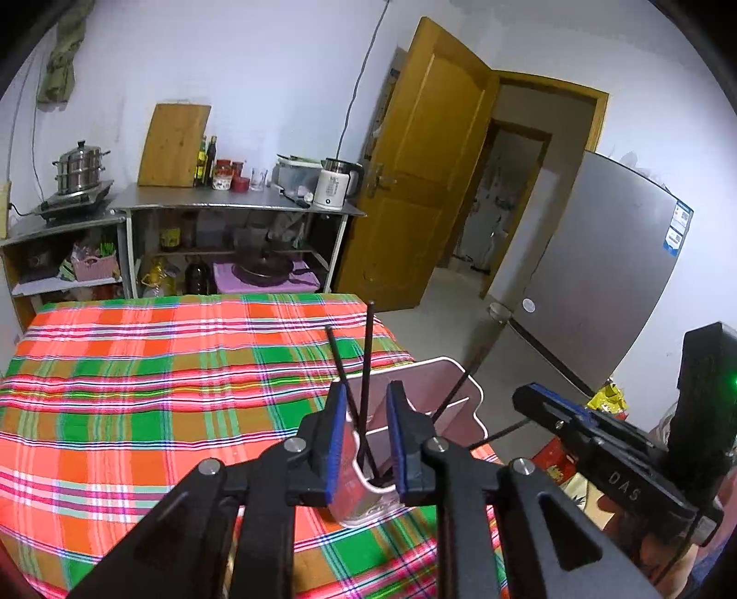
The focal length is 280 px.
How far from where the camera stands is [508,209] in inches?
135.38

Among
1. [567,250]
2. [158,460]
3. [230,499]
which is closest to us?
[230,499]

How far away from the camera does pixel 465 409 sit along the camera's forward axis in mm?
277

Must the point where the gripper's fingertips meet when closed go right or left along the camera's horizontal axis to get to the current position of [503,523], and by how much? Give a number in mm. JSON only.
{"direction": "right", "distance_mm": 38}

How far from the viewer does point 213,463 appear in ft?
0.214

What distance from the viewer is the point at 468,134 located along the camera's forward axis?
1465 millimetres

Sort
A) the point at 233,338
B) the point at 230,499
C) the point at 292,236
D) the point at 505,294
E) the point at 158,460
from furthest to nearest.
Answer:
the point at 505,294 > the point at 292,236 > the point at 233,338 > the point at 158,460 > the point at 230,499

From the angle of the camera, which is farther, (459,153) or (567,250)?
(459,153)

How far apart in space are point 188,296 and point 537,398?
560 millimetres

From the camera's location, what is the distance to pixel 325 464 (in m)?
0.074

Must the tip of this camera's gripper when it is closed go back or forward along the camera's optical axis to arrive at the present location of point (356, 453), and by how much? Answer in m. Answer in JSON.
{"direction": "forward", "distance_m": 0.061}

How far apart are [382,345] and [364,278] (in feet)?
4.154

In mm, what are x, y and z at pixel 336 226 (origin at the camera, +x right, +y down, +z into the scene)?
(-143, -469, 1429)

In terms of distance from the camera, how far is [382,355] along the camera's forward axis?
479mm

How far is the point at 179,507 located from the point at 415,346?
5.897 ft

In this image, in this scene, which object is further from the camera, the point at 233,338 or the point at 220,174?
the point at 220,174

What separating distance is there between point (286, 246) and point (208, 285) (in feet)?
1.598

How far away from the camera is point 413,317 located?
2.116 metres

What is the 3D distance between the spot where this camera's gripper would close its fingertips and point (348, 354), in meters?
0.331

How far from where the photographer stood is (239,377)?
0.348m

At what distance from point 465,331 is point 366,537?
2097mm

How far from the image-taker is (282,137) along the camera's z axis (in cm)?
127.5

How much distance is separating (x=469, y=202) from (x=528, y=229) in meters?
0.916

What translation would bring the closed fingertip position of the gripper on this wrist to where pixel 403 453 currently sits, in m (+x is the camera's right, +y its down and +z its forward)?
(0.012, 0.007, -0.052)

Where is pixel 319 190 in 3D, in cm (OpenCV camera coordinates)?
(-20.1, -57.9, 119.7)

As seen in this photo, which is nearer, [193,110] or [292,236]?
[193,110]

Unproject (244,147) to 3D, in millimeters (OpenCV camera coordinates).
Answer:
(-627, -887, 1200)
